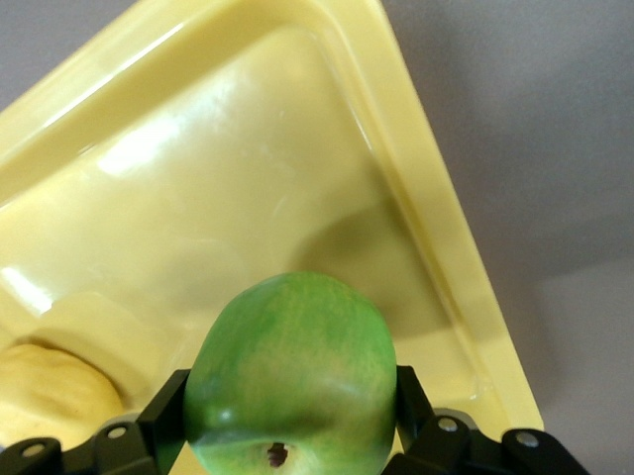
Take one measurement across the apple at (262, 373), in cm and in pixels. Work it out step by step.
Real span ≈ 7.0 cm
Edges: (190, 373), (396, 373)
Span in the image = 396 − 190 = 206 px
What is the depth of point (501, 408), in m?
0.182
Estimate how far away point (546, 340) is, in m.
0.194
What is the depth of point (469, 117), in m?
0.144
